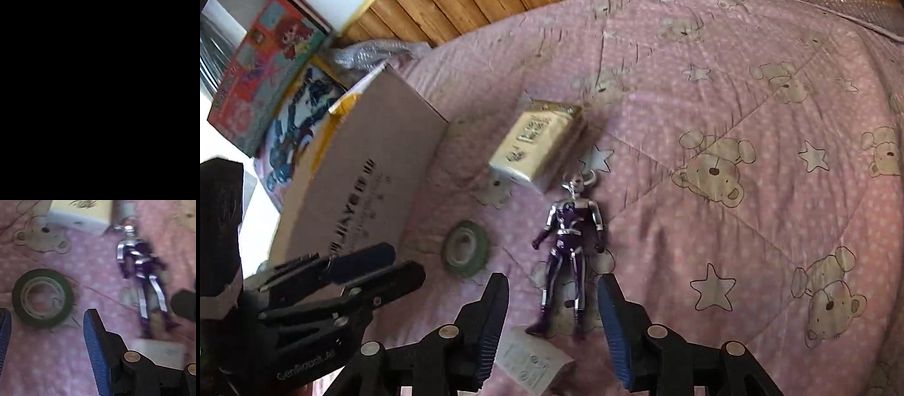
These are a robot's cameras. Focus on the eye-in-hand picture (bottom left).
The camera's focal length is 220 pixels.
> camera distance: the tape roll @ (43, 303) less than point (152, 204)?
Yes
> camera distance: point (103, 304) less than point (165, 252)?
Yes
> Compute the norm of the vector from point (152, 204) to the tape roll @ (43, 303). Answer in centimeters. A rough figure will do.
The 3D distance between point (152, 204) and the tape roll @ (43, 303) comes to 16 cm.
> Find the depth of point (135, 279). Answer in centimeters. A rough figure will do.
Point (135, 279) is at a depth of 20 cm.
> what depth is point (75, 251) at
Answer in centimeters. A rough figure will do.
The depth at point (75, 251) is 19 cm.
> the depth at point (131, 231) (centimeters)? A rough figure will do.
Point (131, 231) sits 21 cm from the camera.
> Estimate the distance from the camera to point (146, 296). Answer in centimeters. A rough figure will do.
Point (146, 296) lies at roughly 20 cm from the camera.
